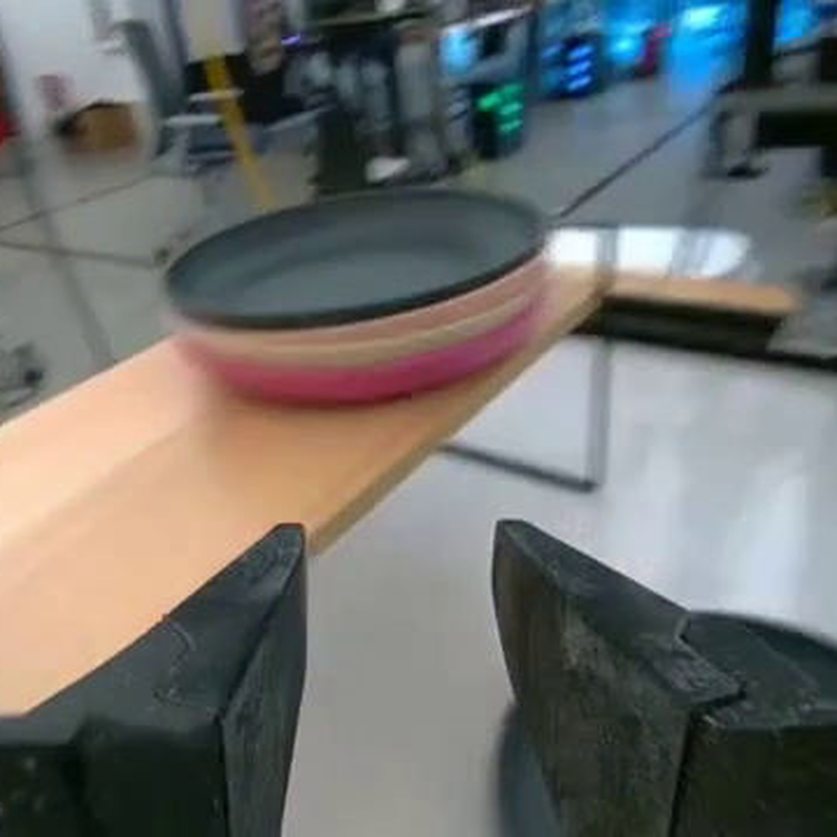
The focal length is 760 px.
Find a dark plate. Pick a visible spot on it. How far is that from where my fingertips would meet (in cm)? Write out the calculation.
Where the fingertips would meet: pixel (413, 558), depth: about 11.0 cm
Dark plate: pixel (345, 259), depth: about 43.5 cm
Forward = object depth - fingertip depth = 43.5 - 11.0 = 32.5 cm
Right of the fingertips: about -0.9 cm
Down from the fingertips: about -11.6 cm
Total distance = sqrt(forward^2 + right^2 + down^2) = sqrt(32.5^2 + (-0.9)^2 + (-11.6)^2) = 34.5 cm
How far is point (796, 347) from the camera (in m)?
0.595
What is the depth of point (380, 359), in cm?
31.3
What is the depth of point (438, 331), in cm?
31.5
